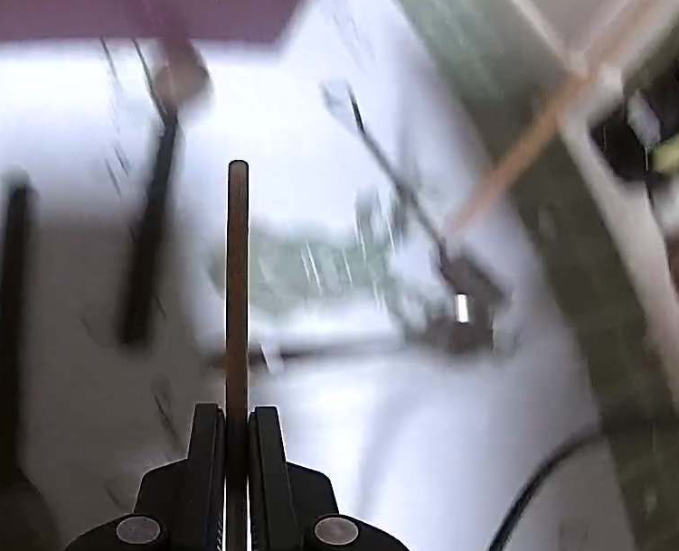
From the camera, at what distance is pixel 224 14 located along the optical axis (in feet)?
0.87

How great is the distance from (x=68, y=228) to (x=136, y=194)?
0.03 metres

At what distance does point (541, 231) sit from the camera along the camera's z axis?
1.137 ft

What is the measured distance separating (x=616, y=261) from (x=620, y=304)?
0.03 m

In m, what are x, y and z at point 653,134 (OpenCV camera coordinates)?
(0.277, -0.118, 0.416)

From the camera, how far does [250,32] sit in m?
0.28

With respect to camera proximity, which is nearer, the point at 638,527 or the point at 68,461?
the point at 68,461

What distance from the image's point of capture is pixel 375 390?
22.9 centimetres

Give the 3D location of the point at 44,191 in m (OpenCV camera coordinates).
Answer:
(-0.117, -0.034, 0.199)

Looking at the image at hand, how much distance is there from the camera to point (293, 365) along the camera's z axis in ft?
0.71

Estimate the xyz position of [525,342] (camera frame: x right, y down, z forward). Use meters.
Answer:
(0.102, 0.036, 0.289)

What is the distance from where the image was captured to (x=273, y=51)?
1.010 feet

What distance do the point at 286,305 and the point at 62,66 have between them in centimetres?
15.9

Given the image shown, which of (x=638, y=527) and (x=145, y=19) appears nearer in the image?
(x=145, y=19)

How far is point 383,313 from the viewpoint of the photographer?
251 millimetres

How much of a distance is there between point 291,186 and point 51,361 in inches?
5.47

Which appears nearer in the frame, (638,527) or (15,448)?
(15,448)

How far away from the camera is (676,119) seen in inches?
15.53

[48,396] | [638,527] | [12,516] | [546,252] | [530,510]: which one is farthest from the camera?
[546,252]

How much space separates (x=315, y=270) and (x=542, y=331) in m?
0.14

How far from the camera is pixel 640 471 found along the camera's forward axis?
0.956 feet

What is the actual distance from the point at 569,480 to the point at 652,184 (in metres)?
0.34

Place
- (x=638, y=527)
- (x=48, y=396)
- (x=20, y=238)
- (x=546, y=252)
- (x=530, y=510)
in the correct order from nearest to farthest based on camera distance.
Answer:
(x=48, y=396)
(x=20, y=238)
(x=530, y=510)
(x=638, y=527)
(x=546, y=252)
